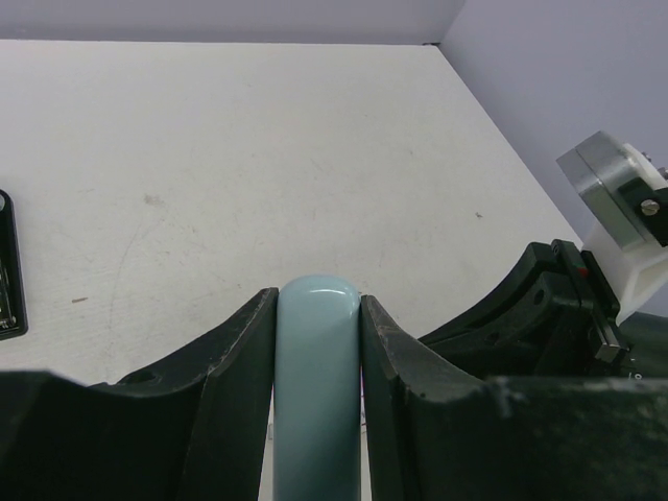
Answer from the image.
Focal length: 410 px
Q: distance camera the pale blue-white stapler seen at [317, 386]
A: 12.4 centimetres
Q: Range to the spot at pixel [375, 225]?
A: 53.6 centimetres
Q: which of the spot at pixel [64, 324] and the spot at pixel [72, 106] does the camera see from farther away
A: the spot at pixel [72, 106]
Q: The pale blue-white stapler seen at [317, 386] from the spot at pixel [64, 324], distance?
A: 33.0 centimetres
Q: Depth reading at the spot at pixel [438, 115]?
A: 71.3 centimetres
